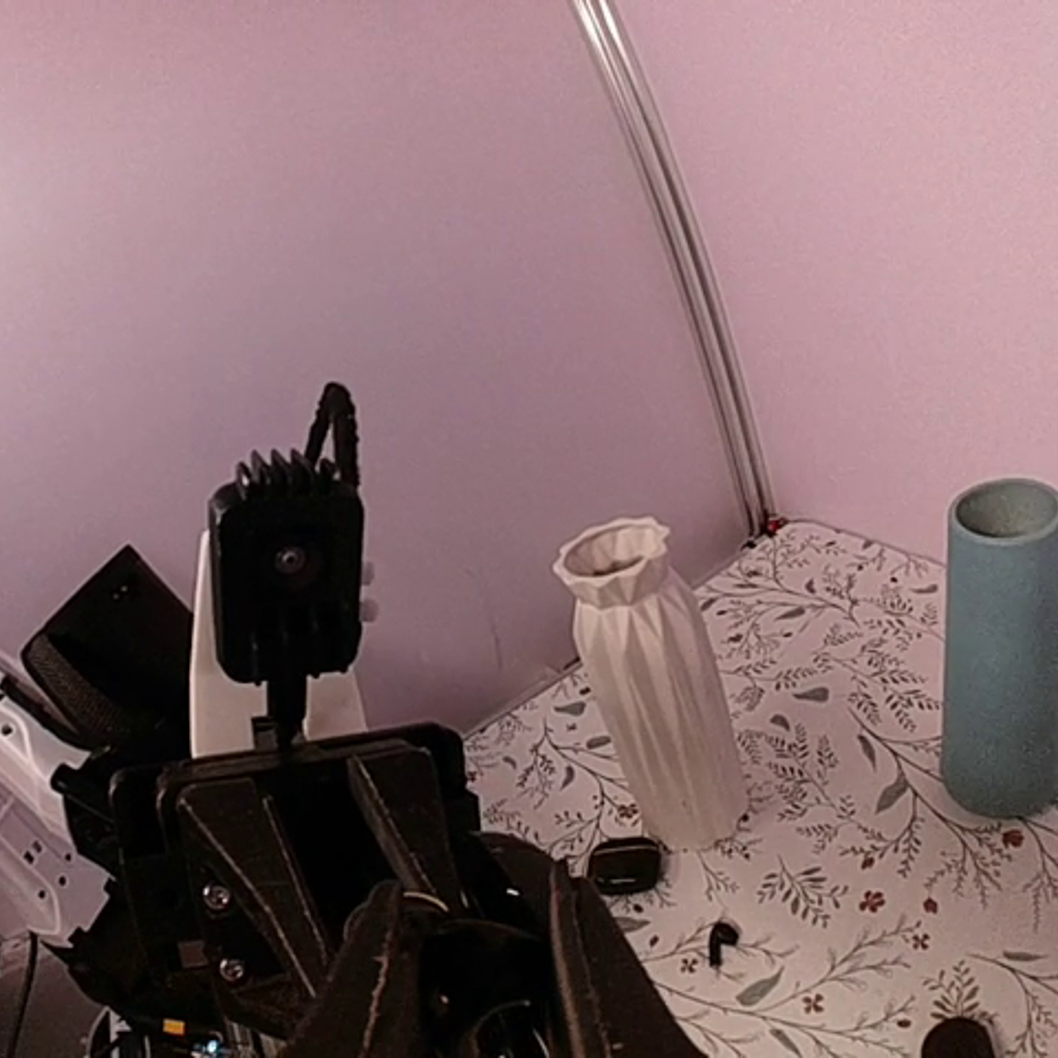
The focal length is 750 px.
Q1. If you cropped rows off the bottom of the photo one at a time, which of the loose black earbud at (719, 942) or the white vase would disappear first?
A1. The loose black earbud

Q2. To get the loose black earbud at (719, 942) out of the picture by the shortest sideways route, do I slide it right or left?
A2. Right

